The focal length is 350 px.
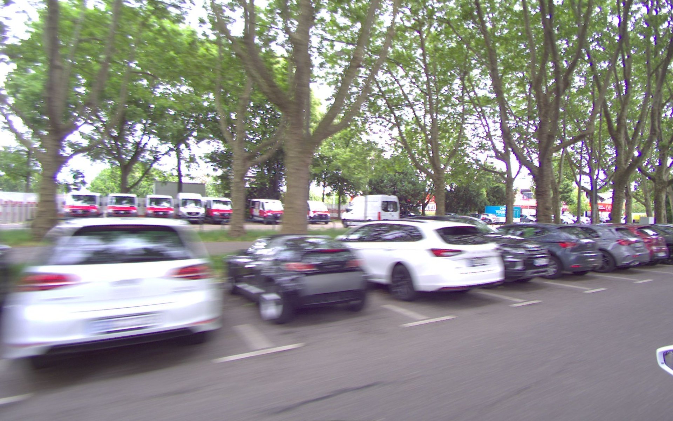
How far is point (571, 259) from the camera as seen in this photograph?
875cm

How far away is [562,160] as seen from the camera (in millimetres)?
37744

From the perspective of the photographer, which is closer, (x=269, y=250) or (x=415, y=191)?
(x=269, y=250)

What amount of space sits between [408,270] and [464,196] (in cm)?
4983

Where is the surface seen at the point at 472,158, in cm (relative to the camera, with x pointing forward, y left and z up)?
(3090, -1197, 474)

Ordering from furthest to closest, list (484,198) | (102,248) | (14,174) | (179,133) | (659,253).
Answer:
(484,198), (14,174), (179,133), (659,253), (102,248)

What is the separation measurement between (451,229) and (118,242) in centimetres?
484

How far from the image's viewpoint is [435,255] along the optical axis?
5797 mm

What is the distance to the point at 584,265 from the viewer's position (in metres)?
9.07

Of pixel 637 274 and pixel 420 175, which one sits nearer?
pixel 637 274

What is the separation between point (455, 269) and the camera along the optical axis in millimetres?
5705

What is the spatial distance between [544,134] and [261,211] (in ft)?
80.3

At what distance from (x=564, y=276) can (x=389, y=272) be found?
5311 millimetres

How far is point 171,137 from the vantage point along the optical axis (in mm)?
31427

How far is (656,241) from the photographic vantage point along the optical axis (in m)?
11.5

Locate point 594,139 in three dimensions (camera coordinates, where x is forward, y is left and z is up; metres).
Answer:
(38.19, -28.27, 7.78)

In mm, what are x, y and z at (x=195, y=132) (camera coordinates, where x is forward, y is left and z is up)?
(31508, 13108, 7026)

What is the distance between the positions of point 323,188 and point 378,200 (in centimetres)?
2647

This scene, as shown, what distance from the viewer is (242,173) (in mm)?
16442

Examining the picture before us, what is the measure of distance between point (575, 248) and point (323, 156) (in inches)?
1384

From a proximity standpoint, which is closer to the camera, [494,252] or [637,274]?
[494,252]

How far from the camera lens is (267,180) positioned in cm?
4307

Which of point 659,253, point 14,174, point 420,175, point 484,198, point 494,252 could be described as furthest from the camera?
point 484,198
